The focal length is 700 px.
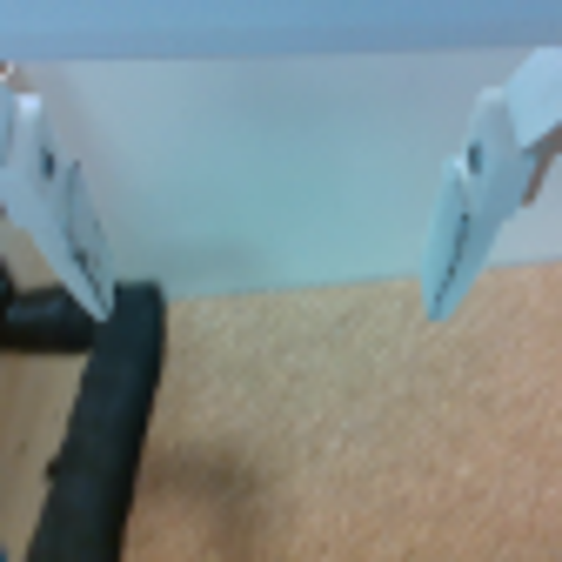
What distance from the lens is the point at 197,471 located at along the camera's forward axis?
16.59 inches

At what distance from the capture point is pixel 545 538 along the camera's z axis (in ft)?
1.19

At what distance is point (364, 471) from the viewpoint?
1.321 feet

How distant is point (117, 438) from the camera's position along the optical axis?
258mm

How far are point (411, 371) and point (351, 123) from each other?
0.529 ft

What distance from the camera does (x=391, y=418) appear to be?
1.400ft

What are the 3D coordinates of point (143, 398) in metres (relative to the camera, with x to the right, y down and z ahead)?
(-0.056, 0.045, 0.275)

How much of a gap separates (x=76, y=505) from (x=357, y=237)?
0.30 metres

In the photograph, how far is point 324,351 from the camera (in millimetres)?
474

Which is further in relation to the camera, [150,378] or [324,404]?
[324,404]

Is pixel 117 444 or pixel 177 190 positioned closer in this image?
pixel 117 444

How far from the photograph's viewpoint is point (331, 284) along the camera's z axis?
1.703ft

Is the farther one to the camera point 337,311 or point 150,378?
point 337,311

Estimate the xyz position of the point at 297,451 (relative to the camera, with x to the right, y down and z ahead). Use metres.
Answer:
(0.006, 0.101, 0.419)

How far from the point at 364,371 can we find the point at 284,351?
0.190ft

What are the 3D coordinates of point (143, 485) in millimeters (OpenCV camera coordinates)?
(-86, 122, 422)

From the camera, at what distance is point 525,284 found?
0.49m

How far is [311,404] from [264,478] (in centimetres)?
5.7

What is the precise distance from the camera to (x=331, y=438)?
1.385 ft

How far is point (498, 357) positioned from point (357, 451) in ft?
0.37

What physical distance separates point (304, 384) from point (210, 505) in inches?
3.81
